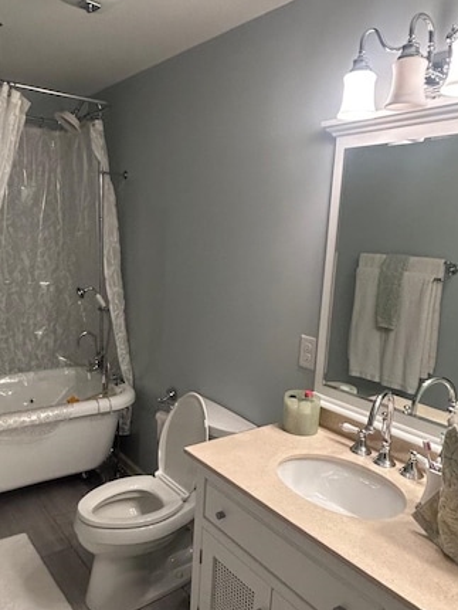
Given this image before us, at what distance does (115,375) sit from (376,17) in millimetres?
2402

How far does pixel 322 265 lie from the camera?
6.03 feet

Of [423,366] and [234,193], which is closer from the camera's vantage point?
[423,366]

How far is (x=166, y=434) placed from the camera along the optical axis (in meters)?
2.32

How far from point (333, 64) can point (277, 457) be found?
1380mm

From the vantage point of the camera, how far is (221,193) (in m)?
2.24

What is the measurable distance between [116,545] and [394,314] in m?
1.38

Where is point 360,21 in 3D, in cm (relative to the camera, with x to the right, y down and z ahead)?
(43, -93, 168)

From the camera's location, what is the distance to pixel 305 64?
6.09 ft

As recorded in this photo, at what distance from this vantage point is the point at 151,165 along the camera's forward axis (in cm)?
272

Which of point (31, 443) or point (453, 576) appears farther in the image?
point (31, 443)

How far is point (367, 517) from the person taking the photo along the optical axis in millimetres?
1457

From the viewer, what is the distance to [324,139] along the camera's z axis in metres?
1.81

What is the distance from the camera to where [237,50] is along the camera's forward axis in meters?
2.13

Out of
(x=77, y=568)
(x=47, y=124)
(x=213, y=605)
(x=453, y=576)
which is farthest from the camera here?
(x=47, y=124)

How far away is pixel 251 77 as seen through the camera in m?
2.06

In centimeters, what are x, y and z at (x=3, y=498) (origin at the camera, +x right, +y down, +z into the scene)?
(-136, 117, 268)

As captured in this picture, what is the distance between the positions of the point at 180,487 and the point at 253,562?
0.85m

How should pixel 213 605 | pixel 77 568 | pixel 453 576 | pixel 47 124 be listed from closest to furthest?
pixel 453 576 < pixel 213 605 < pixel 77 568 < pixel 47 124

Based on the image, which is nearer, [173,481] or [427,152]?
[427,152]

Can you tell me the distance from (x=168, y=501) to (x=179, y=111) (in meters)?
1.91

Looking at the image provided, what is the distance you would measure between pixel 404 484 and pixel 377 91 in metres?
1.26

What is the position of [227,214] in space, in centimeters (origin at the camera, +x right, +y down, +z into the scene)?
(-2, -40, 221)
